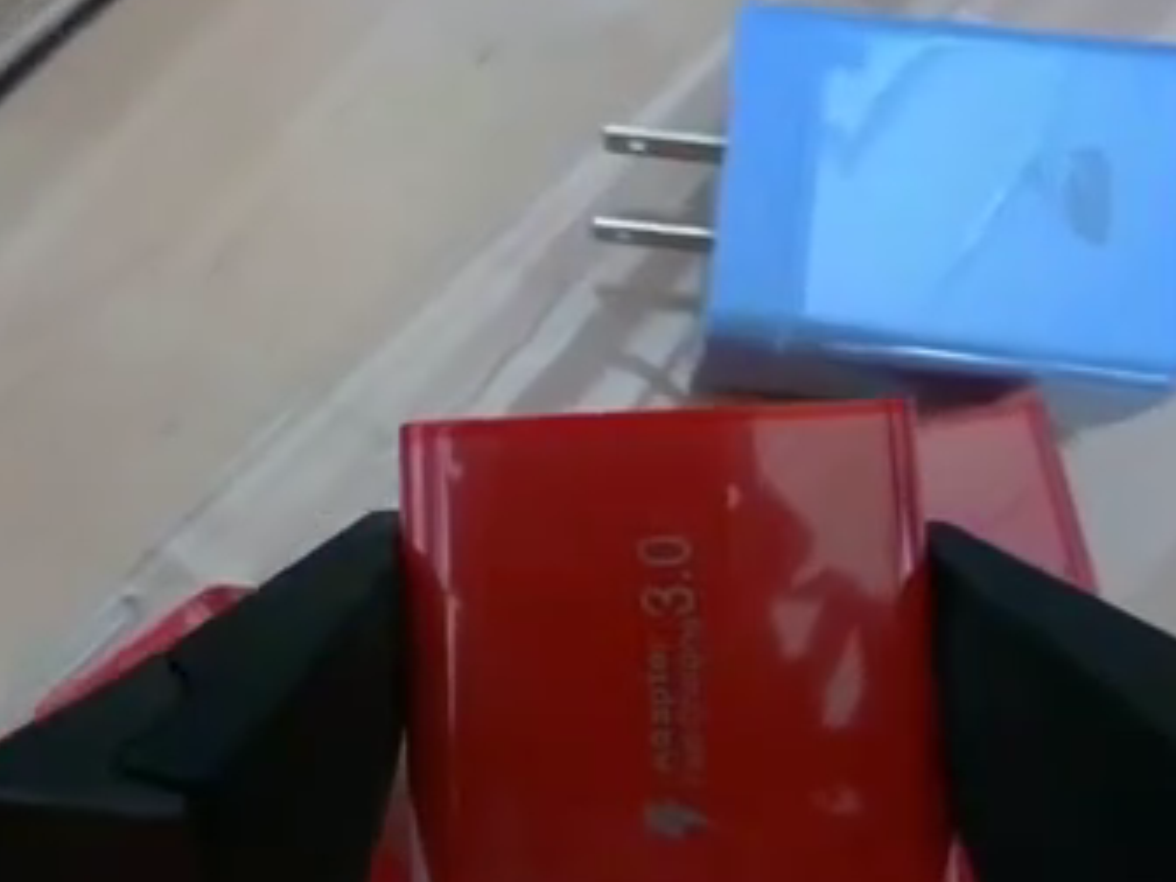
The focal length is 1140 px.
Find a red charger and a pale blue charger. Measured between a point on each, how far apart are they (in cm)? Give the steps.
Red charger: at (670, 673), depth: about 9.3 cm
Pale blue charger: at (939, 201), depth: about 13.6 cm
Gap across the image: about 5.8 cm
Depth gap = 13.6 - 9.3 = 4.3 cm
Total distance = sqrt(gap across the image^2 + depth gap^2) = sqrt(5.8^2 + 4.3^2) = 7.2 cm
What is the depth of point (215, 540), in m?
0.161
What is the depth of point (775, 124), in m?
0.139
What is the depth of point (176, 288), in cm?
16.9
